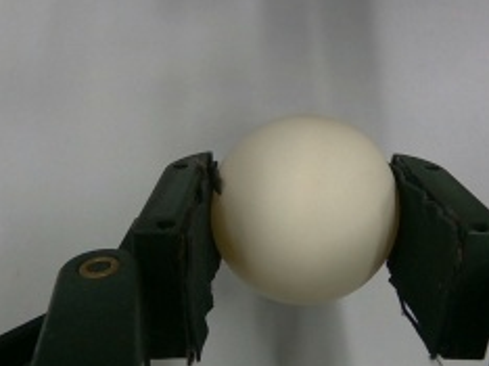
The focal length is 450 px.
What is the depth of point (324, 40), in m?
0.158
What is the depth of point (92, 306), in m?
0.060
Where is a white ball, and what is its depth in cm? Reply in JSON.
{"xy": [306, 201], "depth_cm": 7.3}
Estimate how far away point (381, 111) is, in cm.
15.2
